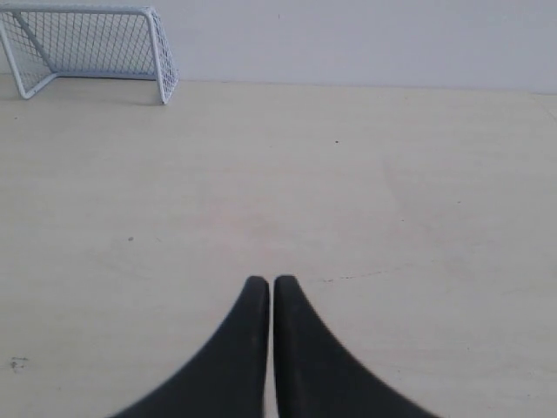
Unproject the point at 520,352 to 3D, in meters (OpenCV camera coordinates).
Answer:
(0.168, 0.111, 0.298)

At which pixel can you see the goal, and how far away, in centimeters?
(91, 48), 62.6 centimeters

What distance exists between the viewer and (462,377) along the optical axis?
0.928ft

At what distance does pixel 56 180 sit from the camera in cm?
44.9

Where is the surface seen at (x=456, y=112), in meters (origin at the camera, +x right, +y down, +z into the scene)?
(0.246, -0.107, 0.593)

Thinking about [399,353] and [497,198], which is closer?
[399,353]

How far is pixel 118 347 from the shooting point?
29.7cm

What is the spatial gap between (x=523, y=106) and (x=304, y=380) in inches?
26.00

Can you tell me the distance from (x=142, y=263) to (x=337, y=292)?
0.531 feet

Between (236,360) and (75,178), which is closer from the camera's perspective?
(236,360)

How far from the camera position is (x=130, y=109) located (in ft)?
1.917

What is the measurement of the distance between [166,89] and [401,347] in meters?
0.461

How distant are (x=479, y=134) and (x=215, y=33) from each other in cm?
38.1

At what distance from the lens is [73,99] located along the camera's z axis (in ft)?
1.980

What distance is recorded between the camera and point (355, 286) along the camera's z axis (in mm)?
343

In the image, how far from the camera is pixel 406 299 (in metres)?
0.333

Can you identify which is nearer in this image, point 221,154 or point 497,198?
point 497,198

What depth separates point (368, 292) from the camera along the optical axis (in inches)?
13.31
